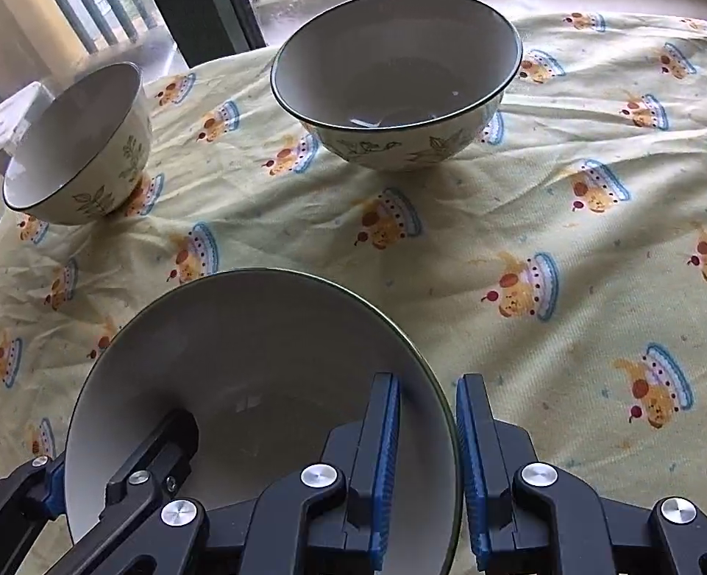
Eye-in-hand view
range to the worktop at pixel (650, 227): 8.0 in
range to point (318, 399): 6.1 in
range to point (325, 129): 7.4 in
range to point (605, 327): 7.5 in
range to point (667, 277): 7.5 in
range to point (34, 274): 11.4 in
